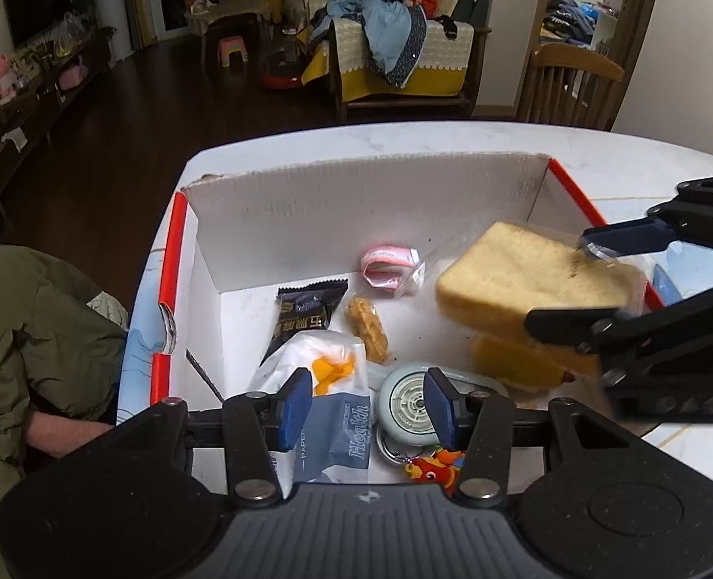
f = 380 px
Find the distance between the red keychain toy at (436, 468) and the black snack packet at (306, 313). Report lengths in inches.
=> 5.3 in
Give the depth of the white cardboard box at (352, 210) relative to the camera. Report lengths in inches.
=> 10.8 in
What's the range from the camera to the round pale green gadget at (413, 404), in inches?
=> 8.6 in
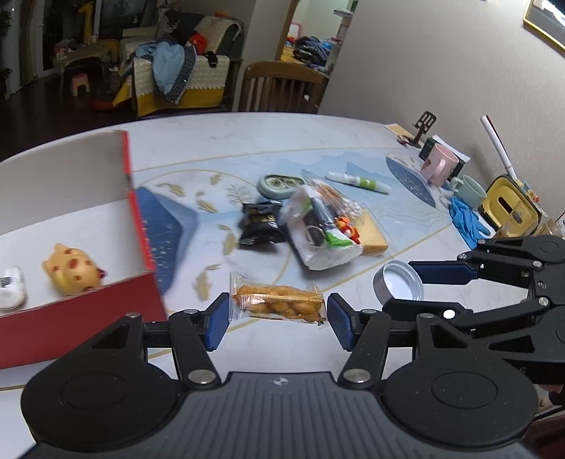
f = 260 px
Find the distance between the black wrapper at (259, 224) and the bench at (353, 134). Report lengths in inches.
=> 19.7 in
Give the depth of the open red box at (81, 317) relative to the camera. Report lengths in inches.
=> 5.8 in
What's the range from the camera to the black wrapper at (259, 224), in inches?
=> 12.7 in
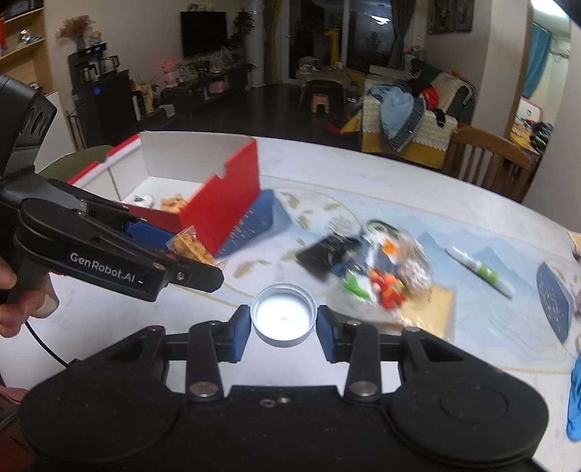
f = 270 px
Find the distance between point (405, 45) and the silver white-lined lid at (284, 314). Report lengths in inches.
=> 195.1 in
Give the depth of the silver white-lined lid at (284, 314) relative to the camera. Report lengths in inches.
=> 5.7 in
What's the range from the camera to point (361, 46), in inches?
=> 137.7 in
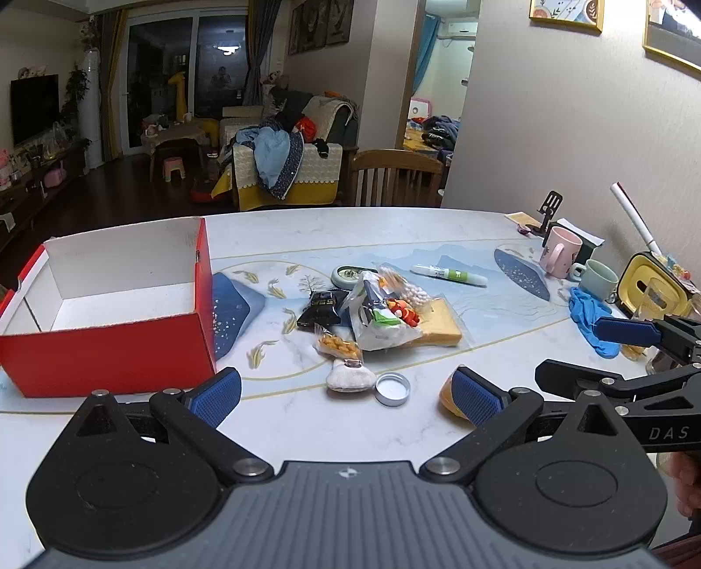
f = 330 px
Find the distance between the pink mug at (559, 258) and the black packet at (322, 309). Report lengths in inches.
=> 20.6 in
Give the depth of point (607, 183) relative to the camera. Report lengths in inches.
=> 26.3 in
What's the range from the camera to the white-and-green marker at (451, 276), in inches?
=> 21.6 in
